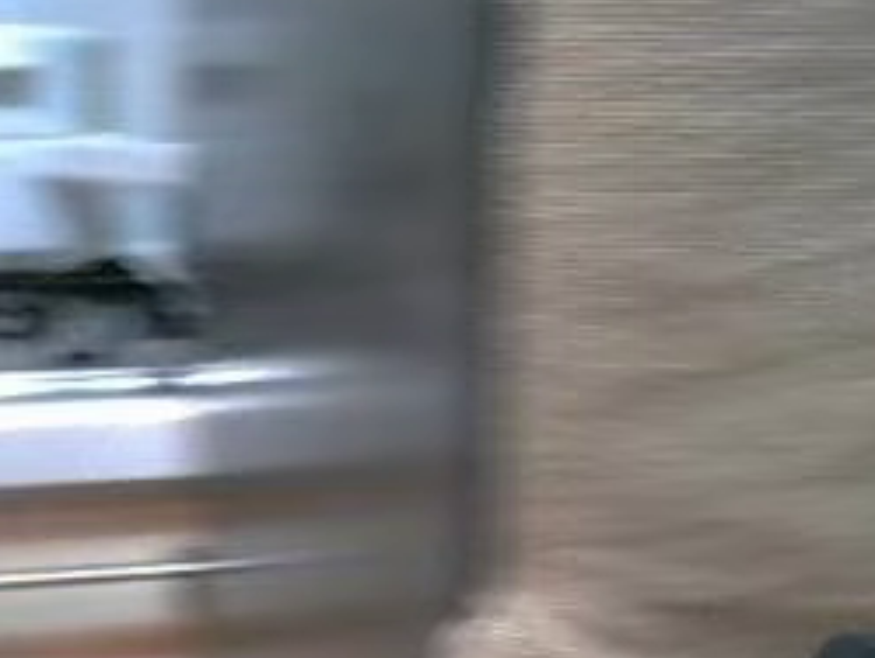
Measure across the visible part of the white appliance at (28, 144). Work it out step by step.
Actual span ≈ 16.3 cm
Edge pixels: (28, 26), (28, 271)
Apparent span = 271 - 26 = 245 px
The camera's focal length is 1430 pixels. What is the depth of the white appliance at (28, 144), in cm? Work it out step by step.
Distance from the camera = focal length × actual span / apparent span = 1430 × 16.3 / 245 = 95.1 cm
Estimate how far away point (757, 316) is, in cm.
29.9
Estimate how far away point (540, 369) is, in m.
0.306
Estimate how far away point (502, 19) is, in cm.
29.1
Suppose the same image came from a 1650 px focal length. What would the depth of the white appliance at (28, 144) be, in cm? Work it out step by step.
Distance from the camera = focal length × actual span / apparent span = 1650 × 16.3 / 245 = 109.8 cm
